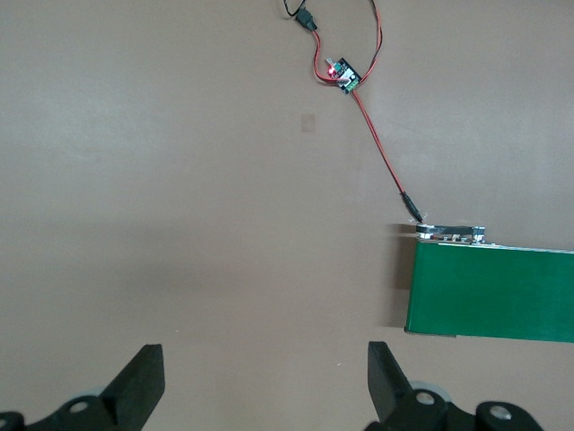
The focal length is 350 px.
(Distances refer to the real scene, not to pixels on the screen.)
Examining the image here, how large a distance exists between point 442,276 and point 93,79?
25.83 inches

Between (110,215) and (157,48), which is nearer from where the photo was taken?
(157,48)

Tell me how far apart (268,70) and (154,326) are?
19.42 inches

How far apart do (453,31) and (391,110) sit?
159mm

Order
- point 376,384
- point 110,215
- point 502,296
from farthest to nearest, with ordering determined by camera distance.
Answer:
point 110,215 > point 502,296 > point 376,384

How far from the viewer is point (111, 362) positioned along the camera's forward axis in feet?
2.102

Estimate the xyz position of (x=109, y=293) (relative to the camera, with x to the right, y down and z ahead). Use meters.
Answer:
(-0.325, 0.133, 0.624)

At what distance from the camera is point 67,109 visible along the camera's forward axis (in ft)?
1.909

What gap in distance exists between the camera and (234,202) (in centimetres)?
60.3

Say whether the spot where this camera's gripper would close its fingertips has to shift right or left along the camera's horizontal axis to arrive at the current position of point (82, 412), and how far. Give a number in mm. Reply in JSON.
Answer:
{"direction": "left", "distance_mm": 50}

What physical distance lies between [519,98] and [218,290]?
2.010 ft

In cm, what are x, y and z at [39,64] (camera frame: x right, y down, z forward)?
(-41.7, -25.7, 57.2)

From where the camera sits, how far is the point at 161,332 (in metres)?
0.634

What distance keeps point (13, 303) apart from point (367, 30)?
30.78 inches

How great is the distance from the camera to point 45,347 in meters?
0.637

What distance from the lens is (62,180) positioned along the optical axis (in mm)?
597

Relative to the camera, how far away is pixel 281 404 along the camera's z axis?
25.68 inches

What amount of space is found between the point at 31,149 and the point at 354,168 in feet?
1.818

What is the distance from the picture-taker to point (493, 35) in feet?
1.851

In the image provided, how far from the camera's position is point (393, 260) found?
61.6 cm

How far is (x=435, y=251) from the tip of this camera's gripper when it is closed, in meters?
0.449

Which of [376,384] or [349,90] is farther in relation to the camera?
[349,90]

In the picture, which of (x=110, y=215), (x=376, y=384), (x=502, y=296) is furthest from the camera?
(x=110, y=215)

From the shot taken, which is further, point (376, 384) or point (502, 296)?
point (502, 296)

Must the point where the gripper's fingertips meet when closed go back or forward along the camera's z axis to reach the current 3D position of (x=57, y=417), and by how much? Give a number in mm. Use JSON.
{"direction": "back", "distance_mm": 65}

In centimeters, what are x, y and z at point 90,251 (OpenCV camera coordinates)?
(-35.5, 5.8, 61.4)

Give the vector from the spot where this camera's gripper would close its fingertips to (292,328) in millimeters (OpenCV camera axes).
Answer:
(16, 136, 469)
